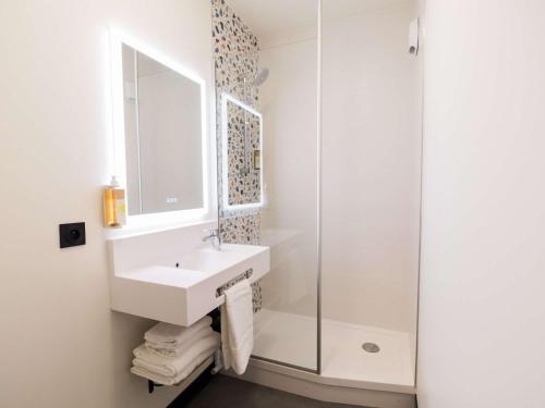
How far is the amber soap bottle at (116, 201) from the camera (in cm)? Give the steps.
Opposite edges: (113, 176), (115, 227)
True span: about 24.0 cm
Apparent span = sqrt((115 - 113)^2 + (227 - 176)^2) = 51 px
Focal length: about 270 px
Distance from the camera = focal length * true span / apparent span = 270 * 24.0 / 51 = 127.1 cm
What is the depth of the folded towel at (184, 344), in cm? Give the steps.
Opposite edges: (145, 347), (213, 331)
True span: about 34.6 cm
Apparent span = sqrt((213 - 145)^2 + (347 - 331)^2) = 70 px
Distance from the camera = focal length * true span / apparent span = 270 * 34.6 / 70 = 133.5 cm
